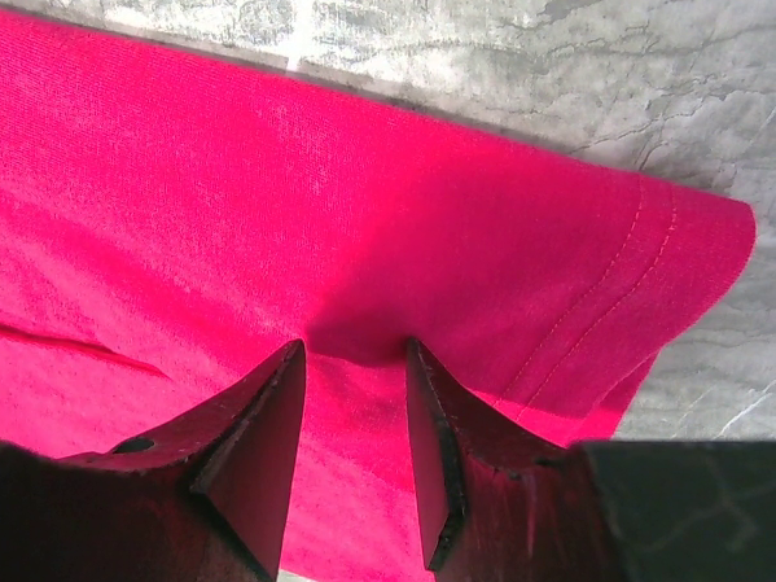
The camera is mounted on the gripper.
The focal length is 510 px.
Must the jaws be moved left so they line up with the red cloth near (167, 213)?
yes

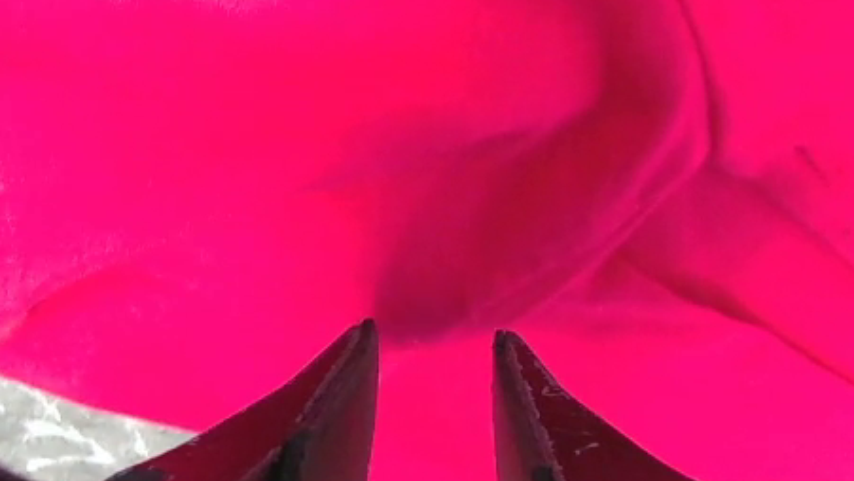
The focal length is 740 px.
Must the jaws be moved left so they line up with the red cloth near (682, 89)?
no

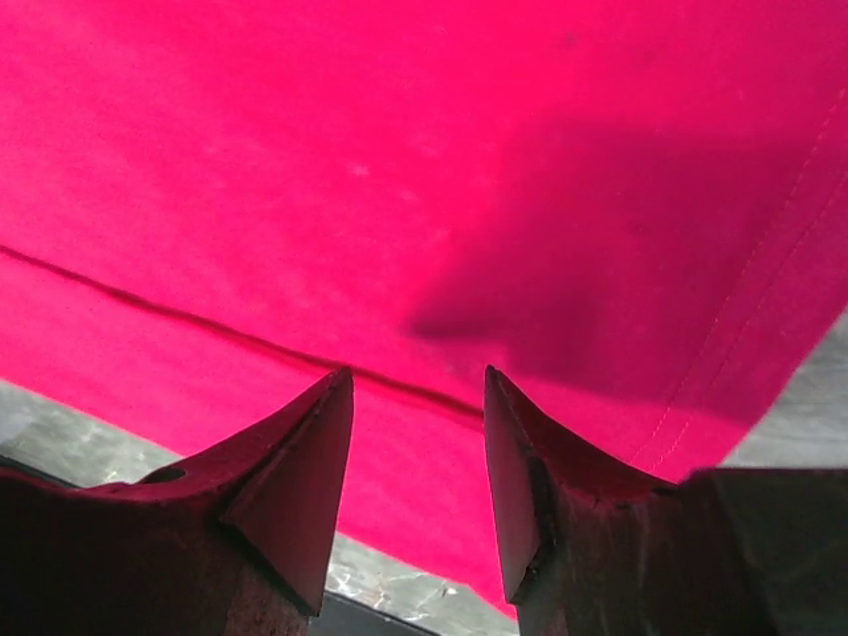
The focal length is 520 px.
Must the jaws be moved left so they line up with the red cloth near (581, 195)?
no

